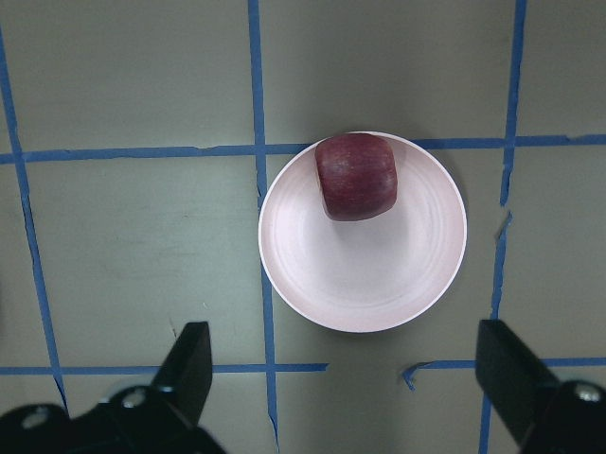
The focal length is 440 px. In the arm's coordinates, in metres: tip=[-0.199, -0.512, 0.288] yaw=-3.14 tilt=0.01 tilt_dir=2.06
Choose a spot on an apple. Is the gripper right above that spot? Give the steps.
Apple: pixel (354, 161)
Spot straight below the gripper: (329, 215)
Error right in the picture: about 0.020 m
Error up in the picture: about 0.046 m
Picture right, in the arm's axes = (cos(yaw), sin(yaw)) = (cos(-3.14), sin(-3.14)) = (-1.000, -0.002)
Picture up, in the arm's axes = (-sin(yaw), cos(yaw)) = (0.002, -1.000)
Move = error right * picture right + error up * picture up = 0.020 * (-1.000, -0.002) + 0.046 * (0.002, -1.000) = (-0.020, -0.046) m
Target = tip + move = (-0.199, -0.512) + (-0.020, -0.046) = (-0.219, -0.558) m
Length of the move = sqrt((-0.020)^2 + (-0.046)^2) = 0.050 m
Lined up (within 0.02 m)? 0.050 >= 0.02, so no
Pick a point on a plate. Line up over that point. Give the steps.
Plate: pixel (361, 276)
Spot straight below the gripper: (329, 215)
Error right in the picture: about 0.033 m
Error up in the picture: about -0.077 m
Picture right, in the arm's axes = (cos(yaw), sin(yaw)) = (cos(-3.14), sin(-3.14)) = (-1.000, -0.002)
Picture up, in the arm's axes = (-sin(yaw), cos(yaw)) = (0.002, -1.000)
Move = error right * picture right + error up * picture up = 0.033 * (-1.000, -0.002) + (-0.077) * (0.002, -1.000) = (-0.033, 0.077) m
Target = tip + move = (-0.199, -0.512) + (-0.033, 0.077) = (-0.232, -0.435) m
Length of the move = sqrt((-0.033)^2 + 0.077^2) = 0.084 m
Already lined up (within 0.02 m)? 0.084 >= 0.02, so no
